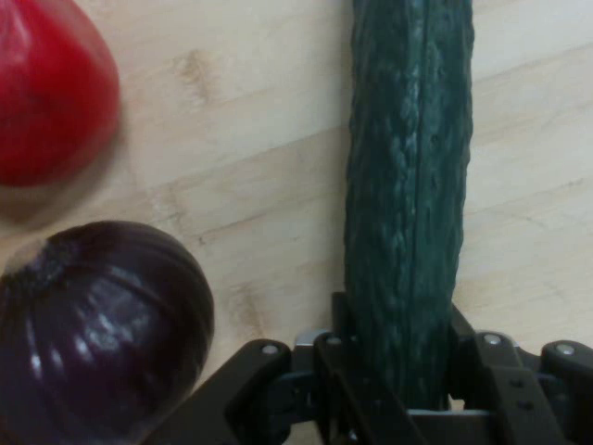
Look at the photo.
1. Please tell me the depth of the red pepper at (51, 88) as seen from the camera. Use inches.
Close to 7.3 in.
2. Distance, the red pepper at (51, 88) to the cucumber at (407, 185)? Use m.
Straight line: 0.121 m.
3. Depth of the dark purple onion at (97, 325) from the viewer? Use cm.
Around 16.6 cm.
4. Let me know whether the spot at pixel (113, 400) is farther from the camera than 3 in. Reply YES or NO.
YES
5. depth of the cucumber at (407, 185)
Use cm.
Estimated at 14.7 cm.
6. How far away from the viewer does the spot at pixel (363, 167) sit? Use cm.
About 15.4 cm.
